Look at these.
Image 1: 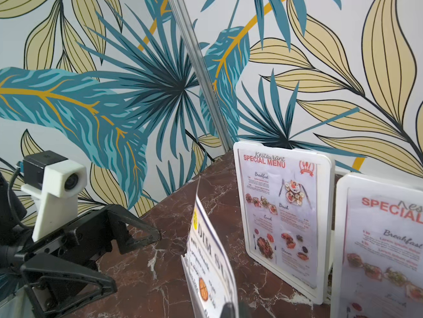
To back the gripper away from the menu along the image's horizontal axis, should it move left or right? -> left
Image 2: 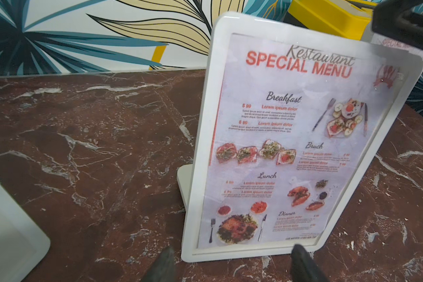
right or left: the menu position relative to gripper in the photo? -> right
